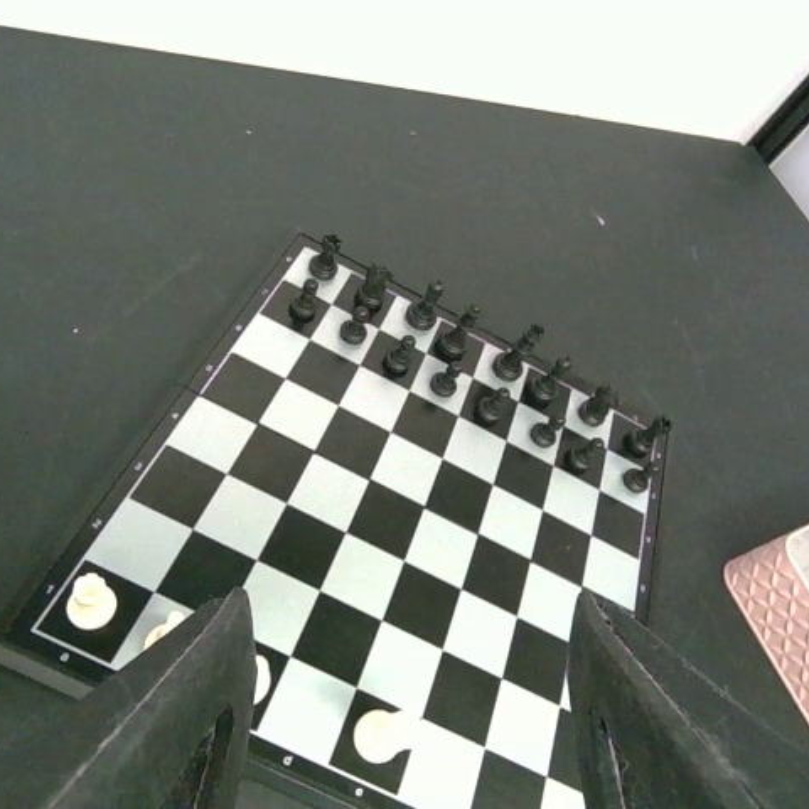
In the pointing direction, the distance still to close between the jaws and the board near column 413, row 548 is 19.2 cm.
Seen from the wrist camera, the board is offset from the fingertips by 0.2 cm to the left.
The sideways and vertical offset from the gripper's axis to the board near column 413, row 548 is 0.2 cm to the left and 13.2 cm down.
